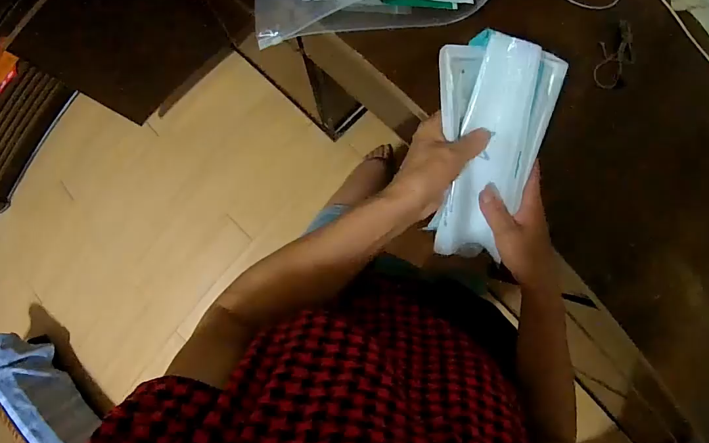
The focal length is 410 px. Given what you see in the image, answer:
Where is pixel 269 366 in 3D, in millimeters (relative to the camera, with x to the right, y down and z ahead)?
(-62, 102, 273)

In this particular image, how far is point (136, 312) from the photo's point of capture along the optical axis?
1215mm

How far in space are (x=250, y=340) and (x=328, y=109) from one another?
904 millimetres

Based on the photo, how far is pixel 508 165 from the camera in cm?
37.4

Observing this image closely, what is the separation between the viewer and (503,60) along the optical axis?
0.339 meters

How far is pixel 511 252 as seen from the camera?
1.185ft

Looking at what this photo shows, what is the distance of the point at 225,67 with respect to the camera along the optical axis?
1.159 m

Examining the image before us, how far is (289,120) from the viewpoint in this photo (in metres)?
1.159

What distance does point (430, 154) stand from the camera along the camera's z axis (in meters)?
0.351

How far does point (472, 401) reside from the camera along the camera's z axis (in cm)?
28.7

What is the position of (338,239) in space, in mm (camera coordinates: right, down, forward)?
(-14, 16, 369)

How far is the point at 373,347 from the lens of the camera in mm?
309

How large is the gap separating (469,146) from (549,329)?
0.196 m

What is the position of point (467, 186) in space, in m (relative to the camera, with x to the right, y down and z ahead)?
(0.115, -0.037, 0.405)

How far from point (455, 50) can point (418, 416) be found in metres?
0.308
